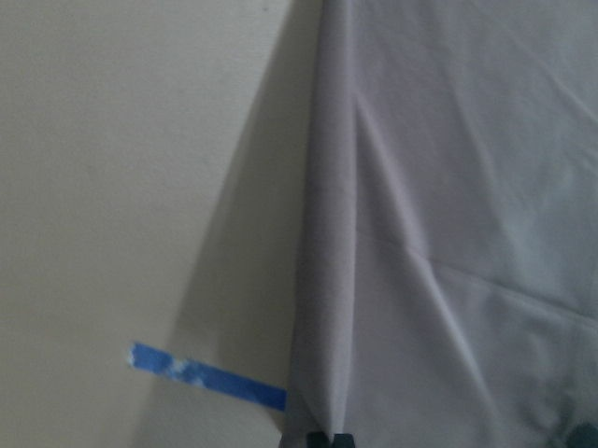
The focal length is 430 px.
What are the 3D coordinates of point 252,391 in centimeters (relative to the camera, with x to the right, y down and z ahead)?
(-2.3, 8.1, 21.2)

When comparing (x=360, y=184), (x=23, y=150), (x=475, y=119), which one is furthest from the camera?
(x=475, y=119)

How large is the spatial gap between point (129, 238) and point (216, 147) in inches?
2.22

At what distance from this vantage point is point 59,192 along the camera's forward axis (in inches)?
6.78

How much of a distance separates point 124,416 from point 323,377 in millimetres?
89

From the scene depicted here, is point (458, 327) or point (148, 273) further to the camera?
point (458, 327)

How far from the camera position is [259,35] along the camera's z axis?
21.0 cm

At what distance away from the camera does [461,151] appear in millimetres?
274

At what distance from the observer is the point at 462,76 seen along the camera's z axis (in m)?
0.273

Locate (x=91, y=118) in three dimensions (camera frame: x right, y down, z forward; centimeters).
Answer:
(-8.5, -4.4, 17.7)

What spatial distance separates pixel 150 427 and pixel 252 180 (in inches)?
4.71

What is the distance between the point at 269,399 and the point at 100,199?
12.4 centimetres

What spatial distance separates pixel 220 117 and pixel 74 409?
0.456 feet

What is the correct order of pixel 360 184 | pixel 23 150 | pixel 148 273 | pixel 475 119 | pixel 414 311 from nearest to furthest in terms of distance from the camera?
pixel 23 150 → pixel 148 273 → pixel 360 184 → pixel 414 311 → pixel 475 119

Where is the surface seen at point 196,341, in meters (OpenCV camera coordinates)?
(-0.047, 0.053, 0.199)

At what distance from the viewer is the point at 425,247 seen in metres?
0.262

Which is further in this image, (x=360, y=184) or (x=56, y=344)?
(x=360, y=184)

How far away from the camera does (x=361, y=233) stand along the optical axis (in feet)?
0.783

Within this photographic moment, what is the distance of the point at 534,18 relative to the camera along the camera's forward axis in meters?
0.304

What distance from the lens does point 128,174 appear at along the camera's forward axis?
0.604 ft

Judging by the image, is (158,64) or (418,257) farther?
(418,257)

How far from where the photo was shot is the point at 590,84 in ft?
1.110

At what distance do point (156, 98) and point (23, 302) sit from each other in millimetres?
98
